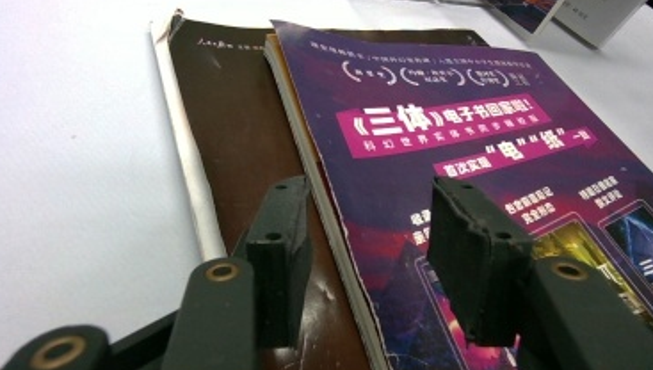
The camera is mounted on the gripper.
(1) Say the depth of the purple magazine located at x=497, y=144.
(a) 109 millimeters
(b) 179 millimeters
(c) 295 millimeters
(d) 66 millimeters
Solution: b
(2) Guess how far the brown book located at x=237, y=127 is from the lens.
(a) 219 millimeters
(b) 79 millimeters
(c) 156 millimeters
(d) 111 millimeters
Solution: c
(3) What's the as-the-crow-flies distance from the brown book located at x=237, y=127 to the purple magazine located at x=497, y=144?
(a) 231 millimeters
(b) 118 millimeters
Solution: b
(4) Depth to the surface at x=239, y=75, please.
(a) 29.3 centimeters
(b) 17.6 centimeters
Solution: b
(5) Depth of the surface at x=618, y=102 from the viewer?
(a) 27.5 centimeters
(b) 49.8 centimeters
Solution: a
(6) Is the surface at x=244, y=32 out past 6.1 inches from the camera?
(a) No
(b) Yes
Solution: b
